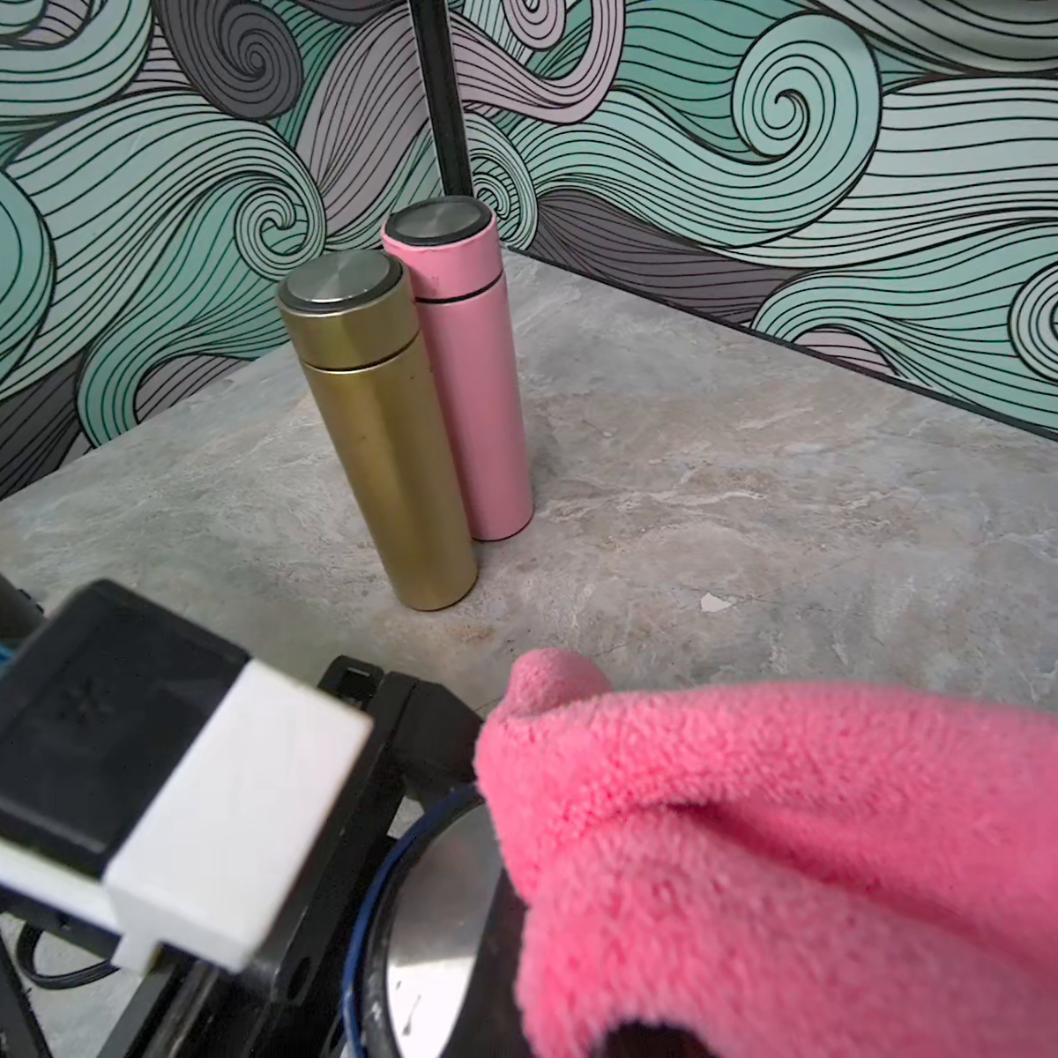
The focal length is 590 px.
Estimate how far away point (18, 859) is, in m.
0.077
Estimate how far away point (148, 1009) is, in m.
0.119
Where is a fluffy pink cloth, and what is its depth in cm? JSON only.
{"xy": [812, 868], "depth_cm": 6.3}
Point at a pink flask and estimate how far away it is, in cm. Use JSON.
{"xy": [442, 236], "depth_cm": 31.5}
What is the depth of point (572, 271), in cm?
75.9
